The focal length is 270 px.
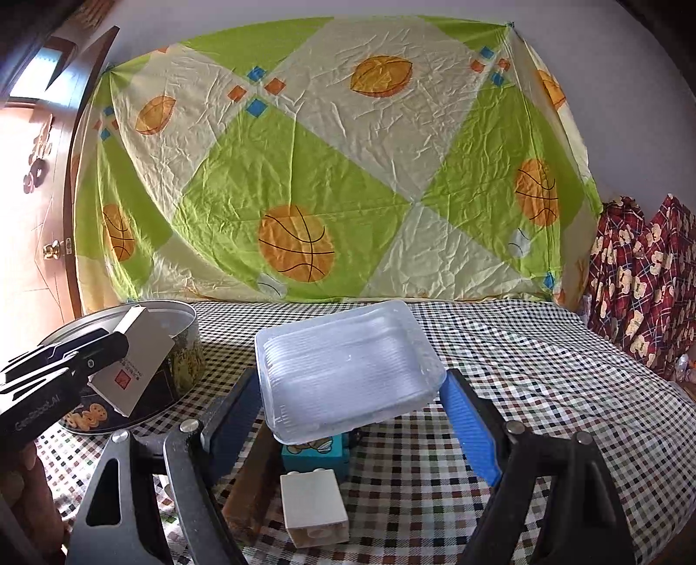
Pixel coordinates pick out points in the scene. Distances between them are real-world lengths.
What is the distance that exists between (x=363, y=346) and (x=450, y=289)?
0.47 m

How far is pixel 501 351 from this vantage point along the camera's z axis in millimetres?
329

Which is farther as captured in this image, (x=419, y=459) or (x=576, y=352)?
(x=576, y=352)

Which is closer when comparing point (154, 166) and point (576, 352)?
point (576, 352)

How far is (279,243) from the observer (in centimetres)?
51.4

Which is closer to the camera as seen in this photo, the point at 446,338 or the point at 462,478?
the point at 462,478

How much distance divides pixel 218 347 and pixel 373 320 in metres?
0.31

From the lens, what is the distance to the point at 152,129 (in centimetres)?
42.4

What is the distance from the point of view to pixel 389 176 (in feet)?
1.57

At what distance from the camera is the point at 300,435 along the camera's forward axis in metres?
0.09

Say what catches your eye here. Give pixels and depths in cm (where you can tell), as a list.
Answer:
- white block (313, 504): 10.6 cm
- clear plastic container (344, 352)

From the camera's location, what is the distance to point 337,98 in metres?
0.43

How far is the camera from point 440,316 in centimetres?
47.1

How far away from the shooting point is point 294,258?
0.52 metres

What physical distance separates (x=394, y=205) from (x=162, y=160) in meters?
0.55

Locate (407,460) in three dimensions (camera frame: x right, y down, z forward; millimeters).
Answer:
(42, 120, 170)

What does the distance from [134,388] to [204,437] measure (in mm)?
139

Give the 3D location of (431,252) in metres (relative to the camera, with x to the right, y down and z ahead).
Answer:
(0.162, -0.095, 0.519)
